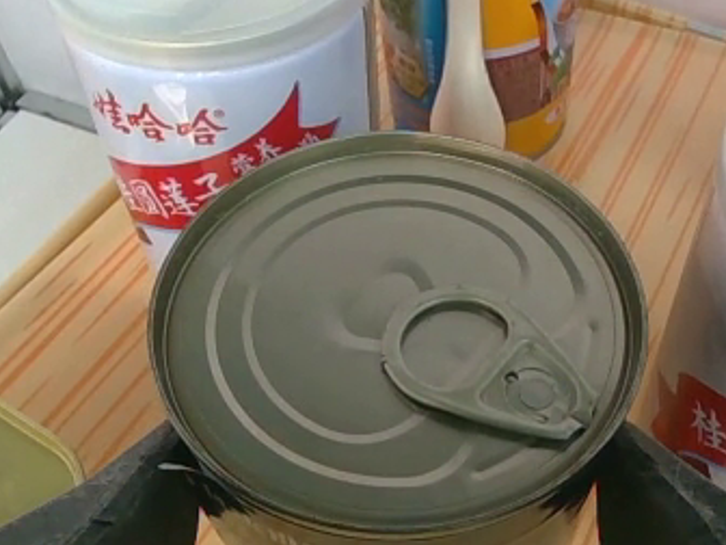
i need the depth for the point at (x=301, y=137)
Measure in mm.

around 178 mm

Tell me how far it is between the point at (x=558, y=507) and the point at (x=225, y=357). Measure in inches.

around 2 in

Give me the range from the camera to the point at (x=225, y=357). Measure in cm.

around 12 cm

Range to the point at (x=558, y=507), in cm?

around 11 cm

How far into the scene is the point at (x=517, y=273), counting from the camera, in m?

around 0.13 m

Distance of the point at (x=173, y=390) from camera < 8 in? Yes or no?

yes

